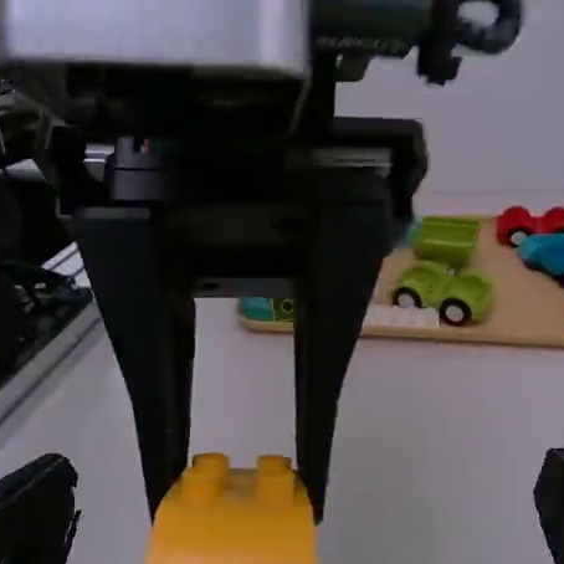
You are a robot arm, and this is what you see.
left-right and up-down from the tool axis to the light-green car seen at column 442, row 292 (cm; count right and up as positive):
13.0, -12.1
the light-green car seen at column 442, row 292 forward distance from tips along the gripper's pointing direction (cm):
35.4
